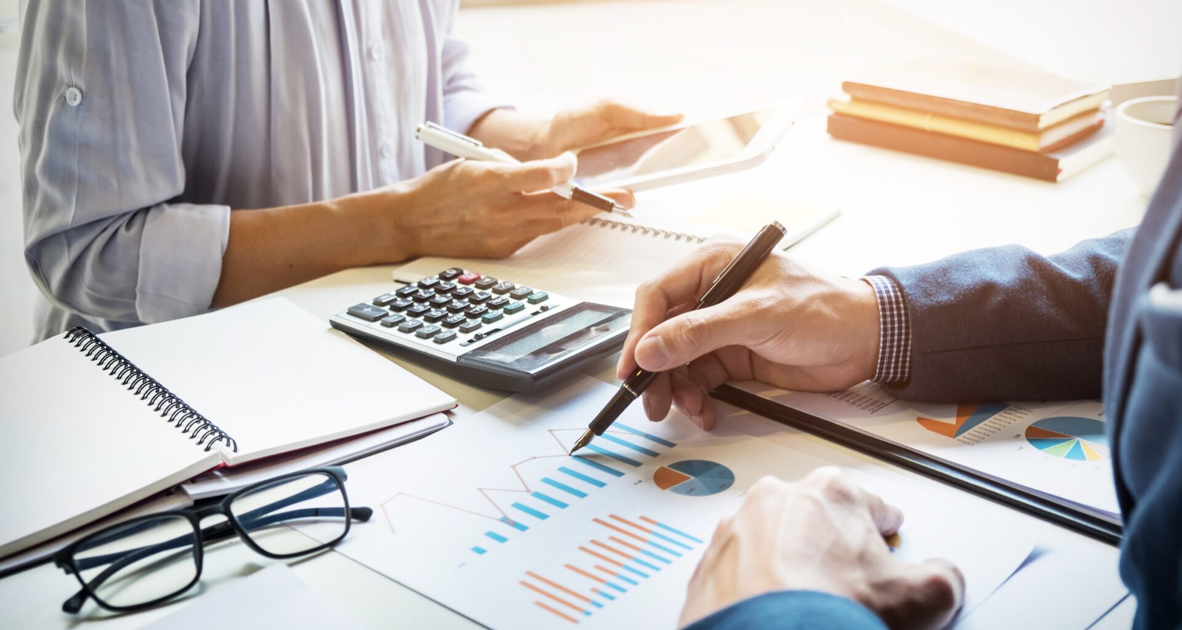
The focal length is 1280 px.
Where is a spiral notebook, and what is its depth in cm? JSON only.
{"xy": [624, 247], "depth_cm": 74.5}
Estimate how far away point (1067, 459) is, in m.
0.513
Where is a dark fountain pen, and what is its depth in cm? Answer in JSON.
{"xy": [708, 299], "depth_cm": 57.3}
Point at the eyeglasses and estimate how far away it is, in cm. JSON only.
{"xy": [183, 540], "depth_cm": 47.8}
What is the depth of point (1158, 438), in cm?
37.6
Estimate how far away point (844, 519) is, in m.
0.452
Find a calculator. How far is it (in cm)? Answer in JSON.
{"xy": [487, 329], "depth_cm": 61.1}
